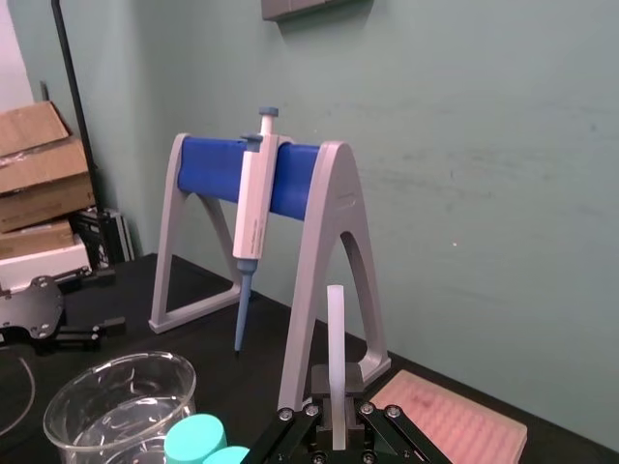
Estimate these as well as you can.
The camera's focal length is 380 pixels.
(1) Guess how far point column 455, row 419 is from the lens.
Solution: about 31.9 centimeters
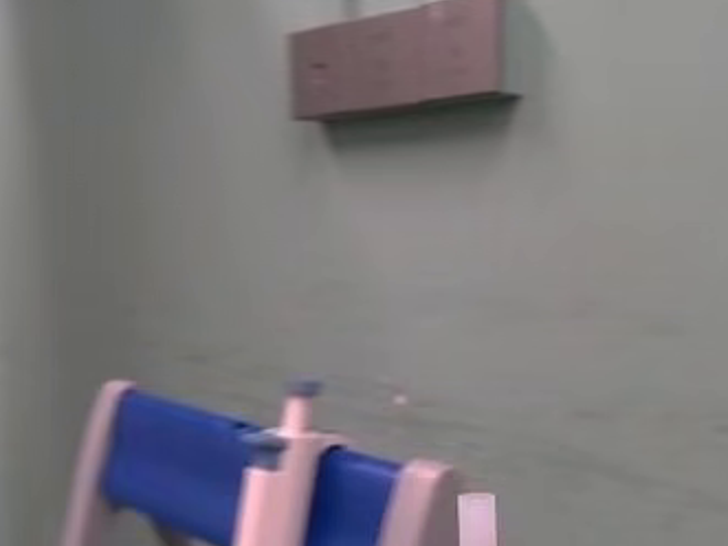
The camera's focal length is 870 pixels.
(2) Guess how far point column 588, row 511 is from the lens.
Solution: about 74.5 centimeters
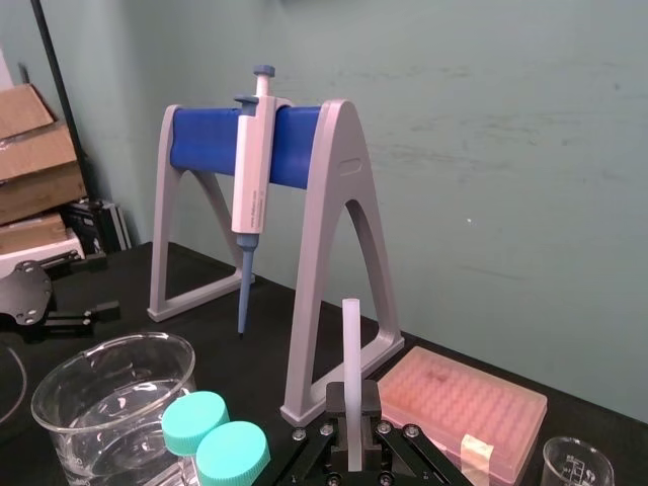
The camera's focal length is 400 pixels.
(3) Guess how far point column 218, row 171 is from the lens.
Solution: about 43.1 centimeters
